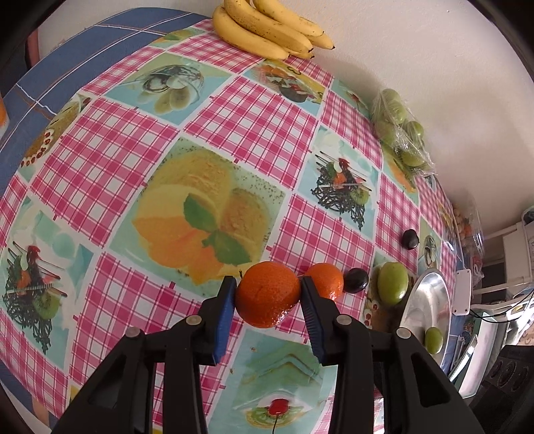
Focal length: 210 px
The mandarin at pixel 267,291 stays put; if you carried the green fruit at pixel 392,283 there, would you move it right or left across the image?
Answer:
Left.
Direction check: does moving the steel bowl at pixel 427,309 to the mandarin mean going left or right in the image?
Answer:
Left.
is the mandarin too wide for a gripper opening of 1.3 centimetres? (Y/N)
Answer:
Y.
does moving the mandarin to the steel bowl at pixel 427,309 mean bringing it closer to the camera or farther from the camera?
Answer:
Farther.
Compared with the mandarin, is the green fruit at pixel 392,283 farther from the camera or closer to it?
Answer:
Farther.
